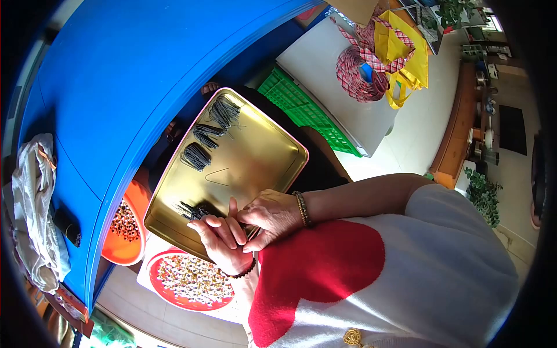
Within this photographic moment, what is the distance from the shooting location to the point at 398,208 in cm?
20.9

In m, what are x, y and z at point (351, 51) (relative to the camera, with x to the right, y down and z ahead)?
(0.244, -0.386, 0.419)

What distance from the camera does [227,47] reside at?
8.73 inches

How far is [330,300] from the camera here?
131 mm

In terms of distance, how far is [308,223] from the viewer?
0.259m

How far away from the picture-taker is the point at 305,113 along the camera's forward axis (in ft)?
2.220

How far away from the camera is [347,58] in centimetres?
42.3

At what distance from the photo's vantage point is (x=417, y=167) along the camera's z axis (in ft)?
4.077

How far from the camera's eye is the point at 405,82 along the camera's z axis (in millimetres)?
517

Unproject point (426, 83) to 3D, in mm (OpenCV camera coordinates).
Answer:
(596, -357, 431)

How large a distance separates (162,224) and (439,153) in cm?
235.7

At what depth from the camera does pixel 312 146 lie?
0.457 metres

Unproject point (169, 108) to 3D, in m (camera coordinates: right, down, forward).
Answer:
(-0.163, -0.104, 0.230)
